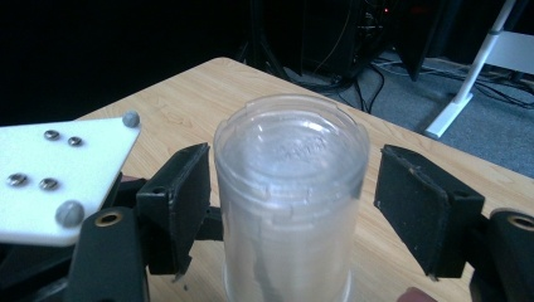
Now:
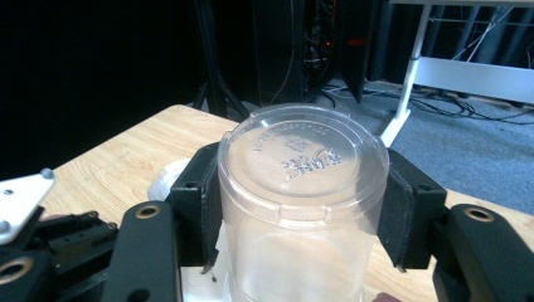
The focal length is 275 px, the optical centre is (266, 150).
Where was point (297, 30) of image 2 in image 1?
out of view
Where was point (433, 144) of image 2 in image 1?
[497, 136]
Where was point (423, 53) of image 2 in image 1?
[506, 27]
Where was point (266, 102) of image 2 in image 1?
[309, 71]
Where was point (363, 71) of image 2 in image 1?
[426, 44]
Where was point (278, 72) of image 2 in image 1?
[328, 37]
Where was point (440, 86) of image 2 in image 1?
[518, 68]
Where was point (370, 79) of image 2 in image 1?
[429, 56]
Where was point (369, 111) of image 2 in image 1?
[423, 91]
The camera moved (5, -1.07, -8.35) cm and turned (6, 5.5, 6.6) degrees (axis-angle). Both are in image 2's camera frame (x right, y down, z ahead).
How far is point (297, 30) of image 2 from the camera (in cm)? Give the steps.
Same point in image 1: out of view, so can't triangulate
Depth: about 141.2 cm
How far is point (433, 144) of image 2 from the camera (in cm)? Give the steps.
Same point in image 1: (497, 136)
Lens distortion: small
Corrected for the turn = (497, 136) rotated by (-6, -5.5, -6.6) degrees = (453, 142)
Disparity in x = 453 - 433 = 20 px
Pixels from centre = 453 - 266 = 187 px
Depth = (focal length * move right - pixels from centre * move ahead) / disparity = (275 * 5 - 187 * (-8.35)) / 20 = (1375 - (-1561.45)) / 20 = 2936.45 / 20 = 146.8 cm
